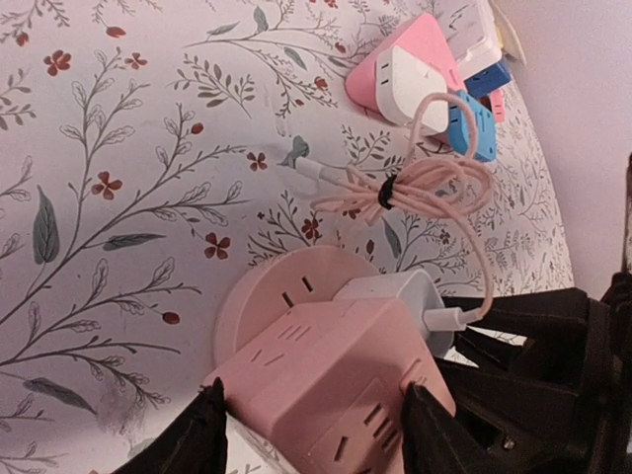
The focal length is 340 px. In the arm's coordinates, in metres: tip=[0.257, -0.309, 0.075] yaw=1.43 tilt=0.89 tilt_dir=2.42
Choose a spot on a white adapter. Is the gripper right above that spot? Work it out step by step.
White adapter: at (405, 79)
Where the gripper would land: (314, 403)
Error right in the picture ≈ 0.090 m
Error up in the picture ≈ 0.179 m
Picture right, in the arm's axes = (cos(yaw), sin(yaw)) = (cos(1.43), sin(1.43)) = (0.140, 0.990)
Picture up, in the arm's axes = (-sin(yaw), cos(yaw)) = (-0.990, 0.140)
Move = error right · picture right + error up · picture up = 0.090 · (0.140, 0.990) + 0.179 · (-0.990, 0.140) = (-0.165, 0.114) m
Target = tip + move = (0.257, -0.309) + (-0.165, 0.114) = (0.092, -0.195) m
Length of the move = √((-0.165)² + 0.114²) = 0.201 m
Lined up (within 0.02 m)? 0.201 ≥ 0.02, so no
